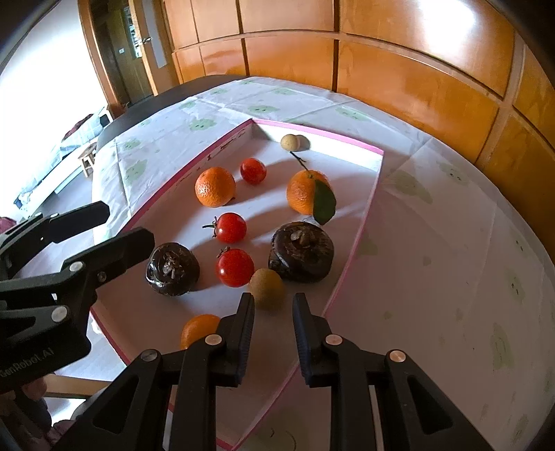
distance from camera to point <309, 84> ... 18 inches
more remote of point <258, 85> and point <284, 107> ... point <258, 85>
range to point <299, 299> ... 4 inches
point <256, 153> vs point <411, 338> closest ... point <411, 338>
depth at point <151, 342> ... 5 inches
